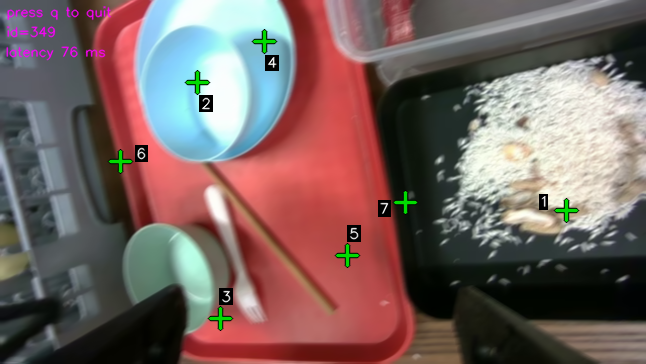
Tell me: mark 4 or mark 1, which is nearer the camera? mark 1
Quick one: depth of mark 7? 11.1 inches
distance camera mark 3 15.0 inches
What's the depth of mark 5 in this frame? 12.4 inches
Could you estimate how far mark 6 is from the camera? 15.1 inches
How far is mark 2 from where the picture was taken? 13.4 inches
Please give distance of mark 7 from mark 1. 4.6 inches
